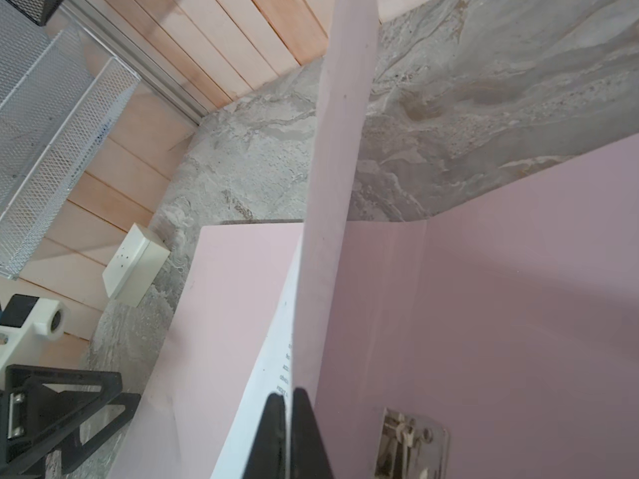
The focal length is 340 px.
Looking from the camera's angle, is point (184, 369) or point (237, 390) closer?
point (237, 390)

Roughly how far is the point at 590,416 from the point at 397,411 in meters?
0.075

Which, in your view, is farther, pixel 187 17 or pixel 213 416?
pixel 187 17

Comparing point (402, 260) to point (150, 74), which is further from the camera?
point (150, 74)

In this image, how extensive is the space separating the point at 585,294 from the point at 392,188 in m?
0.124

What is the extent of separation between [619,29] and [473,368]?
0.634ft

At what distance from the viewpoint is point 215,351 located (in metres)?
0.290

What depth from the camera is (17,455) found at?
0.210 metres

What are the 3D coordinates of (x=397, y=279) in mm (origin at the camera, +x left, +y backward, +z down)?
(-46, -214, 22)

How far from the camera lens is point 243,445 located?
22.3 cm

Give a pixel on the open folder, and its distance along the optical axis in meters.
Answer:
(575, 289), 0.160 meters

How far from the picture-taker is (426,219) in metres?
0.222

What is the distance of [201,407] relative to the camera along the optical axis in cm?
27.0

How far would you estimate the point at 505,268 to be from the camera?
0.181m

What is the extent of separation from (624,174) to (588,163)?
1.5 centimetres

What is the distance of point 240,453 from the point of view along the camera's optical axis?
22.2cm

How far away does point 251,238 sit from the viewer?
1.094ft

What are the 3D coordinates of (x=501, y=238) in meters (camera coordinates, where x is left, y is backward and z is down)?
(-0.094, -0.189, -0.001)
